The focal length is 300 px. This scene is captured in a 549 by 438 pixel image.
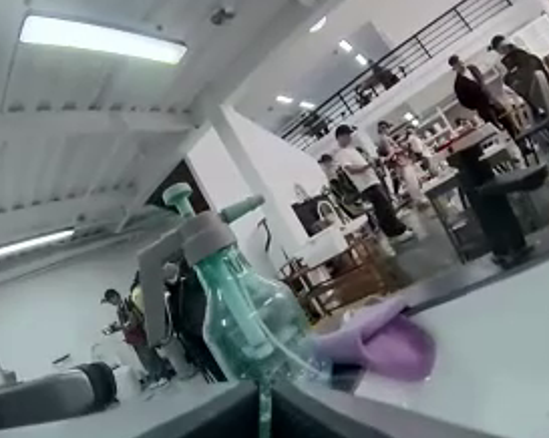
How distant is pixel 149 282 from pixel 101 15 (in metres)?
2.345

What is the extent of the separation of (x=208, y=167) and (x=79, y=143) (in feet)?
5.816

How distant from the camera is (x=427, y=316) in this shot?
1.444 feet

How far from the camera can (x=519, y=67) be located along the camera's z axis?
91.32 inches

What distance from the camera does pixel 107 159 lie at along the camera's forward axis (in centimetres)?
340.1

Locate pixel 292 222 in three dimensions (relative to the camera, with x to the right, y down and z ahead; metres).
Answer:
(0.200, 0.032, 3.327)

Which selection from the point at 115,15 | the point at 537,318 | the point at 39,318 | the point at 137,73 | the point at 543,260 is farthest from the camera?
the point at 39,318

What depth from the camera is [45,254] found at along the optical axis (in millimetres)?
4049

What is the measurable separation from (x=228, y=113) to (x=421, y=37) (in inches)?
213.42

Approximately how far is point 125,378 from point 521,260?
5.676 m

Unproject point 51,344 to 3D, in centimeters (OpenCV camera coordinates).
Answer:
(-331.7, 184.6, 364.5)

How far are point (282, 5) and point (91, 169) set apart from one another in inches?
116.30

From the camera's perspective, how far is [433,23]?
5.681 m

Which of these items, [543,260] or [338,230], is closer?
[543,260]

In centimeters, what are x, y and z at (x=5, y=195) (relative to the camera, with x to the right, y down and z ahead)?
(-309.5, -30.7, 277.9)

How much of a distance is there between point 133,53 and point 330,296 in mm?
2731

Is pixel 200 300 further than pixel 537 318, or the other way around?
pixel 200 300

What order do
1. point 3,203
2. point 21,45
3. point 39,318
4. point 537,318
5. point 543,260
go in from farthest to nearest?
point 39,318
point 3,203
point 21,45
point 543,260
point 537,318

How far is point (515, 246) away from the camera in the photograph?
408 mm

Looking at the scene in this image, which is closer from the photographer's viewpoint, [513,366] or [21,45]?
[513,366]

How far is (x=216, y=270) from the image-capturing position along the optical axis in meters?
0.360

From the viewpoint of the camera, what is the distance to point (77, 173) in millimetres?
3380

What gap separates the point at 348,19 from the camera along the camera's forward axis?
536.6 cm
